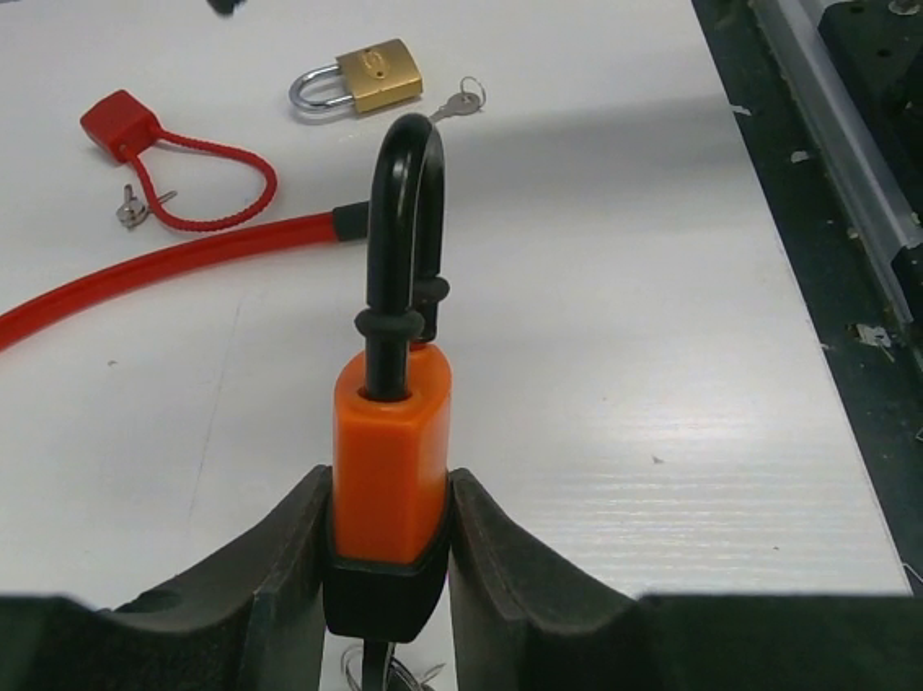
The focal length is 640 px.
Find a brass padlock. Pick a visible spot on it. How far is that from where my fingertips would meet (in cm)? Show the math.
Where the fingertips would meet: at (389, 479), depth ≈ 14.9 cm
Brass padlock: at (380, 77), depth ≈ 34.8 cm
Ahead = object depth - fingertip depth = 34.8 - 14.9 = 19.9 cm
Right of the fingertips ≈ -1.0 cm
Down from the fingertips ≈ -19.7 cm
Total distance = √(ahead² + right² + down²) = √(19.9² + (-1.0)² + (-19.7)²) = 28.0 cm
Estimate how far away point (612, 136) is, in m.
0.318
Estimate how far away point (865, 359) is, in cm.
25.1
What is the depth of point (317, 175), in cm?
33.3
